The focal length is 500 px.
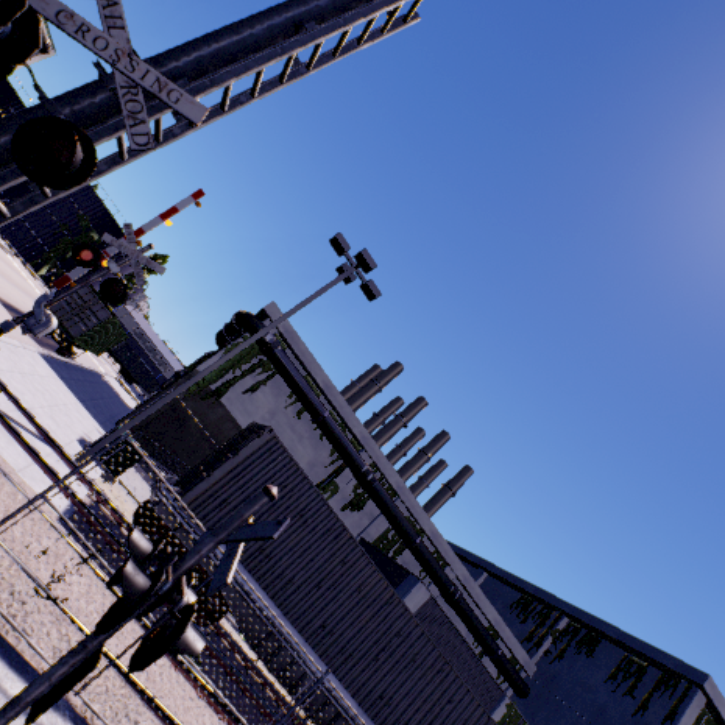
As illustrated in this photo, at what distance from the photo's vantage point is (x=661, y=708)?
28.0 meters

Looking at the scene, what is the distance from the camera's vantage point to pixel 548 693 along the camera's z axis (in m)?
32.8

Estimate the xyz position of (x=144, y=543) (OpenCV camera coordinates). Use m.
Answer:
(-1.42, 1.18, 3.29)

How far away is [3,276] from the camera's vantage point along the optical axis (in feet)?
107

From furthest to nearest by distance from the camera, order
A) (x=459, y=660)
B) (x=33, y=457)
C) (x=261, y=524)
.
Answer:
(x=459, y=660) → (x=33, y=457) → (x=261, y=524)

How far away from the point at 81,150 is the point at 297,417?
26013mm

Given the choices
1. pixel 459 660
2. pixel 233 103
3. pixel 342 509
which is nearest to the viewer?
pixel 233 103

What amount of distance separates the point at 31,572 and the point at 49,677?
4.51 m

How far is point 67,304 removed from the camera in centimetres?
2586

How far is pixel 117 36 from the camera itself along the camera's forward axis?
5245 millimetres

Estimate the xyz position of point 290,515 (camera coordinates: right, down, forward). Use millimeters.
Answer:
(-1716, 3691, 12093)

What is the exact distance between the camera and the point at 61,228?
66.2 meters

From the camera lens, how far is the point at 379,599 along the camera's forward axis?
502 inches

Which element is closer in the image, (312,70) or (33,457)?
(312,70)

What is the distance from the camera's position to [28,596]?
6.13m

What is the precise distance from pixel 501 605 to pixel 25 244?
2643 inches

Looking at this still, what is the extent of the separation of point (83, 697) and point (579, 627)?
3830 cm

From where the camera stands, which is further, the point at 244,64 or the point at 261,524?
the point at 244,64

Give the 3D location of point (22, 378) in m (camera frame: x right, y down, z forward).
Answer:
(-9.88, 0.46, 14.84)

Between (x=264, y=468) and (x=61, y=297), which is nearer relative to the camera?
(x=264, y=468)

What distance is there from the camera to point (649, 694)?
94.8 feet

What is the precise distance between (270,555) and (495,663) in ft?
93.4

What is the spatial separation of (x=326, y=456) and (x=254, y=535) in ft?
93.2
